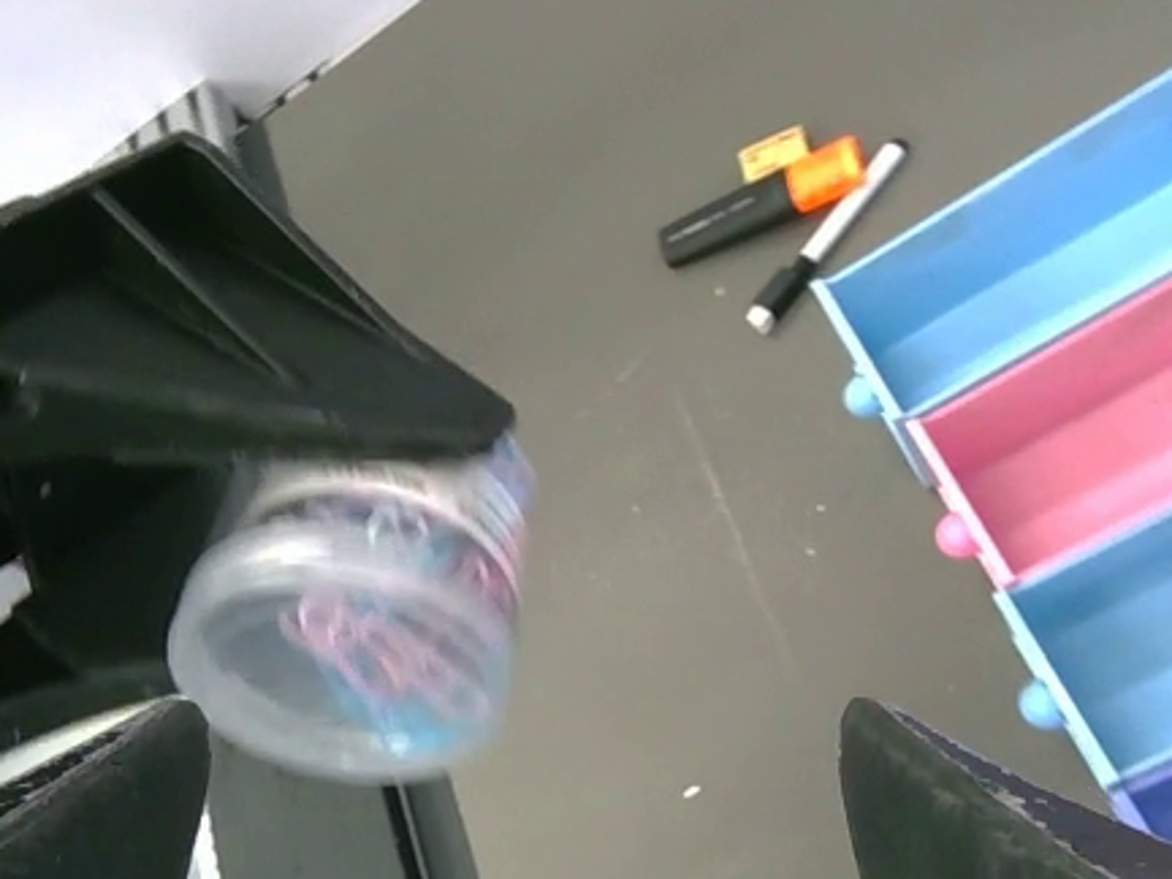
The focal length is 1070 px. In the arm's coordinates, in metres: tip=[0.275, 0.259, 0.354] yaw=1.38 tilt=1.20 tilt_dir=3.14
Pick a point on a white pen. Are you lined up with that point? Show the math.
White pen: at (785, 286)
Where the gripper would land if lowered vertically: (875, 837)
Error right in the image ≈ -0.019 m
Error up in the image ≈ 0.262 m
Image right, in the arm's axes = (cos(yaw), sin(yaw)) = (cos(1.38), sin(1.38)) = (0.190, 0.982)
Image up, in the arm's axes = (-sin(yaw), cos(yaw)) = (-0.982, 0.190)
Move = error right × image right + error up × image up = -0.019 × (0.190, 0.982) + 0.262 × (-0.982, 0.190) = (-0.261, 0.031) m
Goal = tip + move = (0.275, 0.259) + (-0.261, 0.031) = (0.014, 0.290) m
Length of the move = √((-0.261)² + 0.031²) = 0.263 m
Lined up (within 0.02 m)? 0.263 ≥ 0.02, so no
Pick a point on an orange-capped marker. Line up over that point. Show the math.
Orange-capped marker: at (798, 191)
Where the gripper would land if lowered vertically: (875, 837)
Error right in the image ≈ -0.007 m
Error up in the image ≈ 0.304 m
Image right, in the arm's axes = (cos(yaw), sin(yaw)) = (cos(1.38), sin(1.38)) = (0.190, 0.982)
Image up, in the arm's axes = (-sin(yaw), cos(yaw)) = (-0.982, 0.190)
Move = error right × image right + error up × image up = -0.007 × (0.190, 0.982) + 0.304 × (-0.982, 0.190) = (-0.300, 0.051) m
Goal = tip + move = (0.275, 0.259) + (-0.300, 0.051) = (-0.025, 0.310) m
Length of the move = √((-0.300)² + 0.051²) = 0.304 m
Lined up before the move (within 0.02 m)? 0.304 ≥ 0.02, so no
